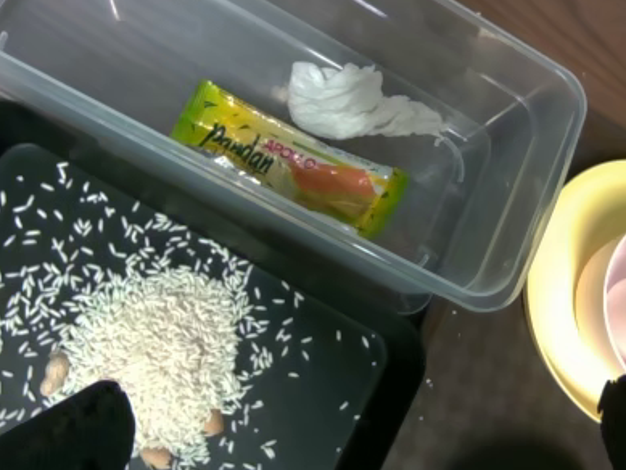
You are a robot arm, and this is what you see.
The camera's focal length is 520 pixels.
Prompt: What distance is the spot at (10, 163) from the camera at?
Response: It's about 0.303 m away.

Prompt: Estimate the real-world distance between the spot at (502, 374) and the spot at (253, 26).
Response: Estimated: 0.273 m.

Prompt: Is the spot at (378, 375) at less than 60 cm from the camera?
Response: Yes.

